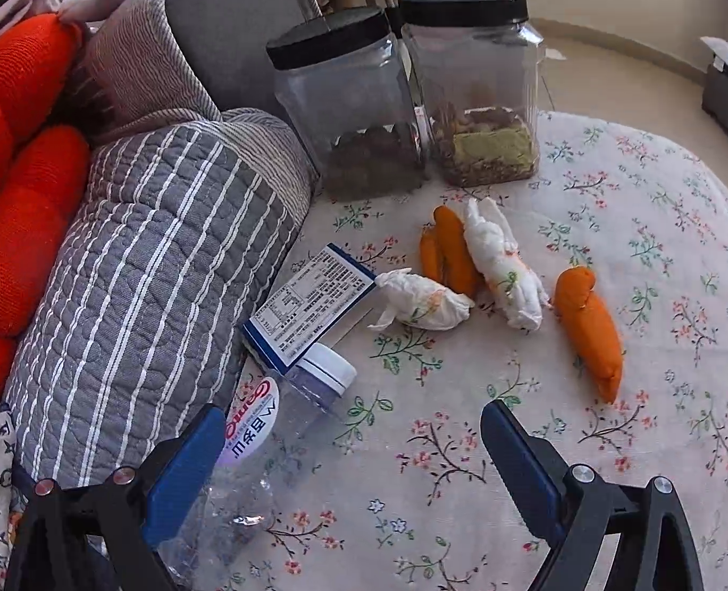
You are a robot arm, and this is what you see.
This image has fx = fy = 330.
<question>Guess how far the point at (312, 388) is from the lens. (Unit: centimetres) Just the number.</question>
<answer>16.7</answer>
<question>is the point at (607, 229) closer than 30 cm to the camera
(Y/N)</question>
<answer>Y</answer>
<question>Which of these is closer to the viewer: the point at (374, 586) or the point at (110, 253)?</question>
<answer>point at (374, 586)</answer>
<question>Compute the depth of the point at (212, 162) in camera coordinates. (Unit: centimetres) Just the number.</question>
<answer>20.5</answer>
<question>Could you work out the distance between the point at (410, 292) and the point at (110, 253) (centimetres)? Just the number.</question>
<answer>19.0</answer>
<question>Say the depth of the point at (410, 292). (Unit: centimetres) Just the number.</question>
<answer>19.2</answer>
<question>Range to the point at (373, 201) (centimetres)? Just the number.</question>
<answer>28.4</answer>
